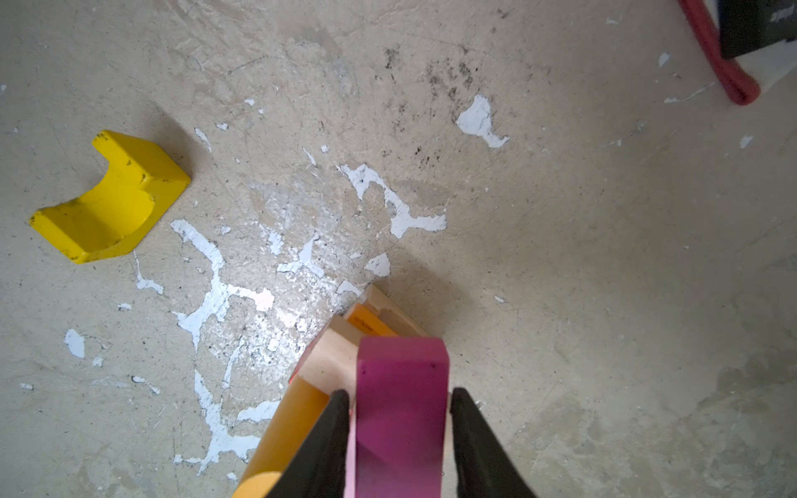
From this vantage point, how far off is the magenta block located at (401, 410)?
89 mm.
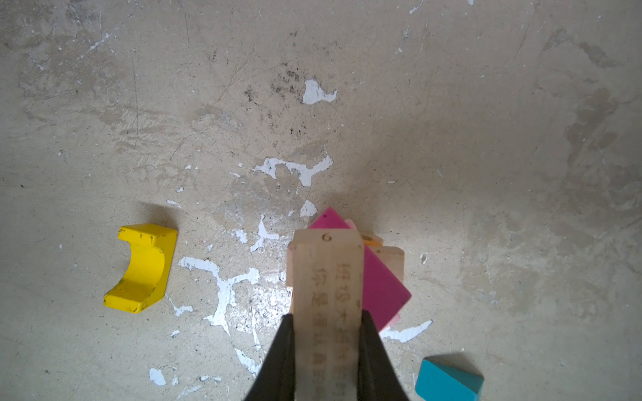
From this vantage point, how far off is the plain wood bar located at (326, 271)?
78 mm.
